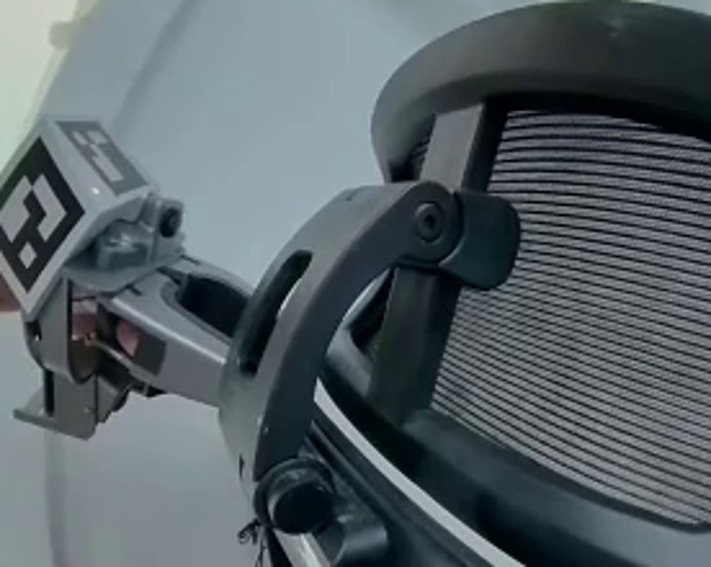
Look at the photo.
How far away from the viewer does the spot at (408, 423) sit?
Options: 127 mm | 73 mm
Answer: 127 mm
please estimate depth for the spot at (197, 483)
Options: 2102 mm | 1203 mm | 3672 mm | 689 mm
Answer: 689 mm
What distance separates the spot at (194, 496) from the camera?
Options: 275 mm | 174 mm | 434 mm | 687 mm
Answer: 687 mm
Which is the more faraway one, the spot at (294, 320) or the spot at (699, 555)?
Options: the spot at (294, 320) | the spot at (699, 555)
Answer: the spot at (294, 320)
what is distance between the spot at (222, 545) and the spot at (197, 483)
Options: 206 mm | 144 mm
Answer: 144 mm
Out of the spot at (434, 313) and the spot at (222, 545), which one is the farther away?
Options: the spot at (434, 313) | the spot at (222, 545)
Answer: the spot at (222, 545)
